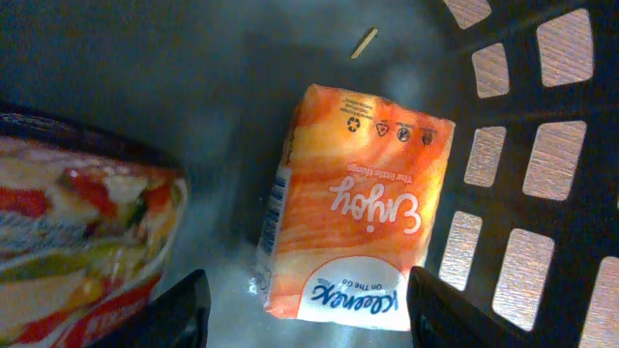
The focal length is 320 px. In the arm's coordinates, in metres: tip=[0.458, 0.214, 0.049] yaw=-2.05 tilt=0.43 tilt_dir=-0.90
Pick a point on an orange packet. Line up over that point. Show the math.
Orange packet: pixel (353, 202)
Spot straight below the gripper: (305, 281)
Error right in the picture ~ 0.015 m
Error up in the picture ~ 0.025 m
Picture right, in the arm's axes = (cos(yaw), sin(yaw)) = (cos(-2.05), sin(-2.05)) = (-0.461, -0.887)
Picture up, in the arm's axes = (-sin(yaw), cos(yaw)) = (0.887, -0.461)
Move = error right * picture right + error up * picture up = 0.015 * (-0.461, -0.887) + 0.025 * (0.887, -0.461) = (0.015, -0.025) m
New position = tip + move = (0.458, 0.214) + (0.015, -0.025) = (0.473, 0.189) m
Length of the move = sqrt(0.015**2 + (-0.025)**2) = 0.029 m
Already lined up (within 0.02 m)? 0.029 >= 0.02, so no
